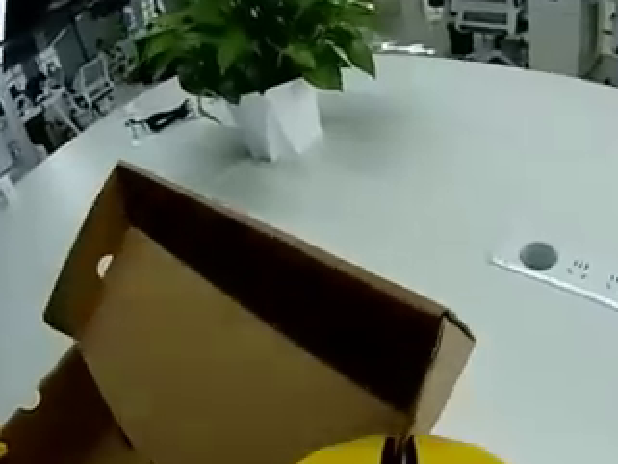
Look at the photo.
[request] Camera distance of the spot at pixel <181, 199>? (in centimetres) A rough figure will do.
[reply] Its depth is about 22 cm.
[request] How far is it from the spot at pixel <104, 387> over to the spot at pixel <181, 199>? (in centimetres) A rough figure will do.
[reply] I get 16 cm.
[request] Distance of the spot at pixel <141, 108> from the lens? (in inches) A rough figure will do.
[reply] I'd say 53 in.
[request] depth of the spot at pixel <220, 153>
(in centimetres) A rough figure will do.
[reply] It's 77 cm away.
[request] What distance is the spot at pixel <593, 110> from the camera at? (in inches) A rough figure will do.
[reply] Maybe 22 in.
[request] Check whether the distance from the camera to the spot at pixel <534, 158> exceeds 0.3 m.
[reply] yep
